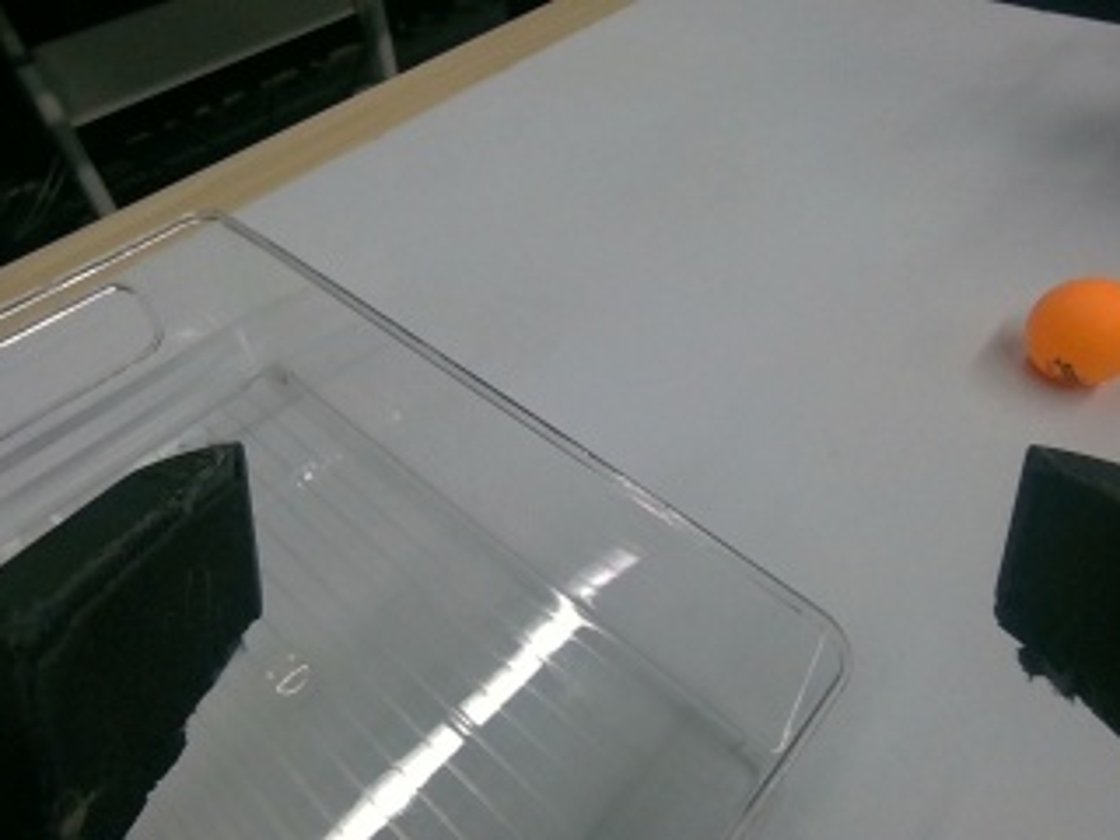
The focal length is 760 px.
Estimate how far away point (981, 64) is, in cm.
48.9
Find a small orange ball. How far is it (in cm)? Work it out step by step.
Pixel: (1086, 327)
Edge pixels: (1071, 281), (1104, 380)
Span in pixels = √((1104 - 1071)² + (380 - 281)²) = 104 px
Physical span ≈ 3.9 cm
Depth = focal length × physical span / span in pixels = 760 × 3.9 / 104 = 28.5 cm
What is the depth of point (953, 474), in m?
0.28
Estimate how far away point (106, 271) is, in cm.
26.5
